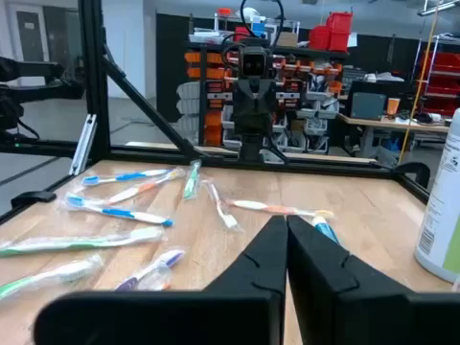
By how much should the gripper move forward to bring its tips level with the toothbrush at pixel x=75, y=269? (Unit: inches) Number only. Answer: 7.4
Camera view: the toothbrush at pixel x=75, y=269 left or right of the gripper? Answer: left
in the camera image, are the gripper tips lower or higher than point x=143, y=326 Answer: higher
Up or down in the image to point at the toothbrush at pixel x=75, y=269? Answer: down
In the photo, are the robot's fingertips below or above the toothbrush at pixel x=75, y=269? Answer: above
